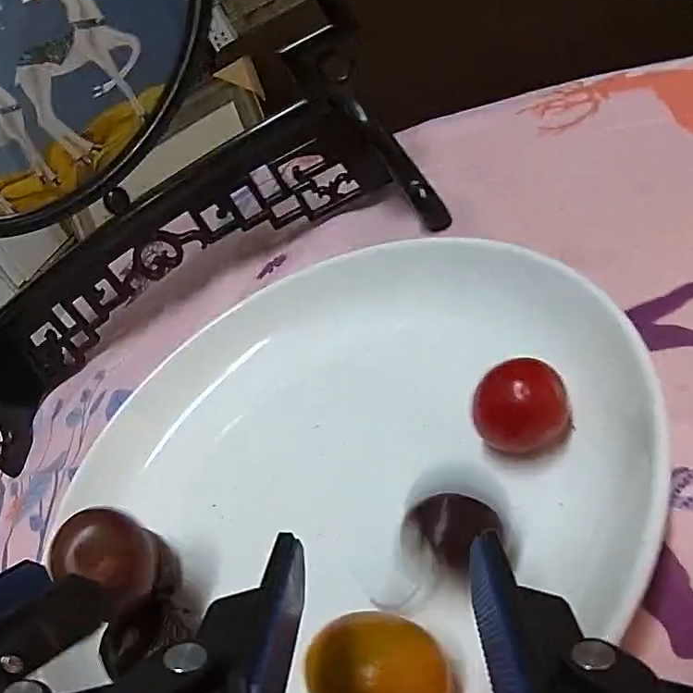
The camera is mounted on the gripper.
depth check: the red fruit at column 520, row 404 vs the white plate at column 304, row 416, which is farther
I'd go with the white plate.
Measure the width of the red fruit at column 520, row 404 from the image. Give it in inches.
My estimate is 1.2 in.
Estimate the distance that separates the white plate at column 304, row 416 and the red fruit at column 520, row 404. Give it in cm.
The distance is about 11.2 cm.
